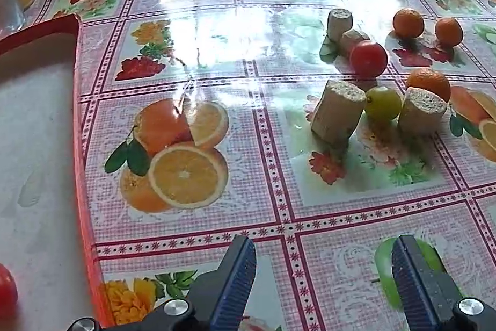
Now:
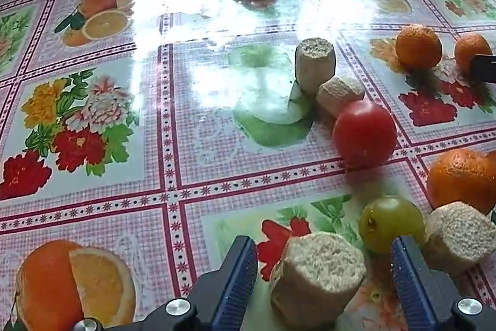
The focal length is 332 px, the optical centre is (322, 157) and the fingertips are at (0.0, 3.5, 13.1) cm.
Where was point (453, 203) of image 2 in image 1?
[418, 89]
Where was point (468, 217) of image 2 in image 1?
[427, 94]
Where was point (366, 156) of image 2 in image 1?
[368, 68]
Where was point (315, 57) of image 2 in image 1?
[340, 18]
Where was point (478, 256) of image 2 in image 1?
[431, 112]
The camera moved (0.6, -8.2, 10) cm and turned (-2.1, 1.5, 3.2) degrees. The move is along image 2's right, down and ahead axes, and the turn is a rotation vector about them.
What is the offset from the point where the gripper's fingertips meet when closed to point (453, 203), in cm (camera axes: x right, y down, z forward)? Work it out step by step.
Same point in image 1: (418, 89)
Lens distortion: too large to triangulate
Depth by eye ≈ 12.9 cm
Right of the camera ≈ 5.4 cm
Down from the camera ≈ 1.9 cm
From the fingertips = (right, down, depth) - fingertips = (5.4, 1.9, 12.9) - (0.0, 3.5, 13.1) = (5.4, -1.6, -0.2) cm
Between the fingers? no
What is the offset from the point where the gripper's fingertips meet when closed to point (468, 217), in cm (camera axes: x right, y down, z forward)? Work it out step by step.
Same point in image 1: (427, 94)
Lens distortion: too large to triangulate
Depth by eye ≈ 12.3 cm
Right of the camera ≈ 5.9 cm
Down from the camera ≈ 2.4 cm
From the fingertips = (right, down, depth) - fingertips = (5.9, 2.4, 12.3) - (0.0, 3.5, 13.1) = (5.9, -1.1, -0.8) cm
Between the fingers? no
